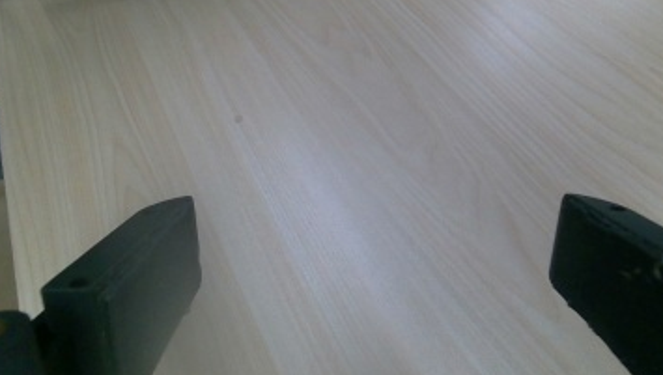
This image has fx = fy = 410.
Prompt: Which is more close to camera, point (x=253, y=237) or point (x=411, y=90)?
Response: point (x=253, y=237)

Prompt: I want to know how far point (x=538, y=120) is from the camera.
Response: 26.1 centimetres

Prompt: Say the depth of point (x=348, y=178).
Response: 24.5 centimetres

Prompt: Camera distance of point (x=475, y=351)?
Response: 19.0 centimetres

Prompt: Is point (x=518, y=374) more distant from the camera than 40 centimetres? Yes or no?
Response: no

